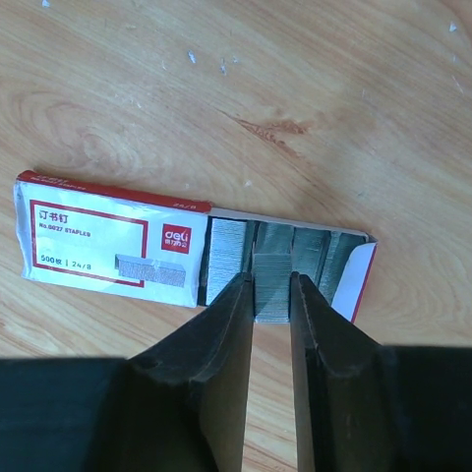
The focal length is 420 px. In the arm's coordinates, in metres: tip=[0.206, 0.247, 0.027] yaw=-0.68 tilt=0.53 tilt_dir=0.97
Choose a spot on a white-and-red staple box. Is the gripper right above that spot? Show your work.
White-and-red staple box: at (108, 242)
Spot straight below the gripper: (254, 280)
Gap right in the image: about -0.051 m
Gap up in the image: about 0.014 m
Image right, in the arm's axes = (cos(yaw), sin(yaw)) = (cos(-0.68), sin(-0.68)) = (0.778, -0.629)
Image up, in the arm's axes = (-sin(yaw), cos(yaw)) = (0.629, 0.778)
Move = gap right * image right + gap up * image up = -0.051 * (0.778, -0.629) + 0.014 * (0.629, 0.778) = (-0.031, 0.043) m
Goal = tip + move = (0.206, 0.247) + (-0.031, 0.043) = (0.175, 0.290) m
Distance to move = sqrt((-0.031)^2 + 0.043^2) = 0.053 m
Lined up (within 0.02 m)? 0.053 >= 0.02, so no
